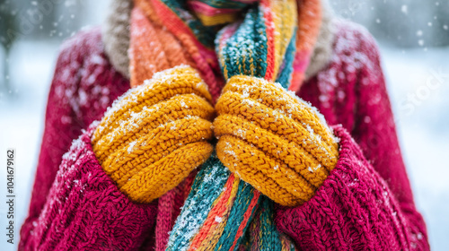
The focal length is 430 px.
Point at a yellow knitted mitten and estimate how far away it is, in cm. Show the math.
Pixel: (156, 134)
Endpoints: (118, 186), (199, 77)
Apparent size = sqrt((199 - 118)**2 + (186 - 77)**2) = 136 px
True size ~ 13.0 cm
Depth = focal length * true size / apparent size = 430 * 13.0 / 136 = 41.1 cm
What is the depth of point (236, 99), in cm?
40.7
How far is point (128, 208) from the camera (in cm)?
40.7
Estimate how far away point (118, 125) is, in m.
0.418
